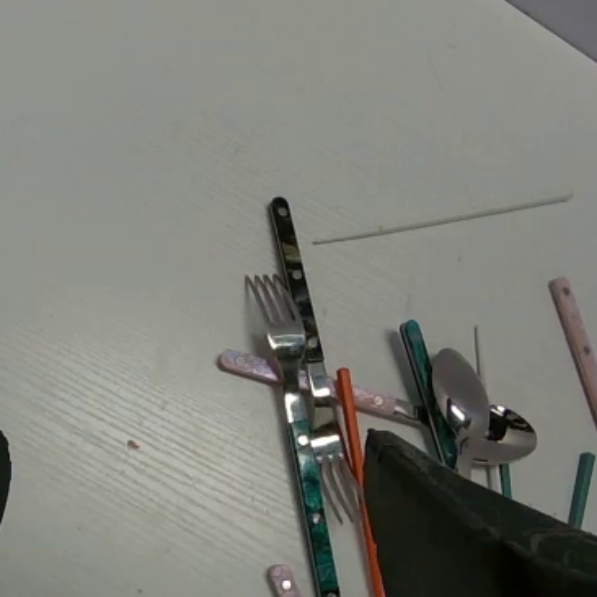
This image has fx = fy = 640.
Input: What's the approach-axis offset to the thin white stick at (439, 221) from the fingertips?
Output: 29.3 cm
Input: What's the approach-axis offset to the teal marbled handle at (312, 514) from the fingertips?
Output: 8.9 cm
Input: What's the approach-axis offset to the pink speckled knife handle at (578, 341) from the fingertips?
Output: 22.9 cm
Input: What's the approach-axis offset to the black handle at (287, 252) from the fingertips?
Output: 23.5 cm
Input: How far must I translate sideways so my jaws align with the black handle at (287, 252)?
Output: right: 5.5 cm
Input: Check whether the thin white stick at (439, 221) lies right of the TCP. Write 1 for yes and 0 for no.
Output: 1
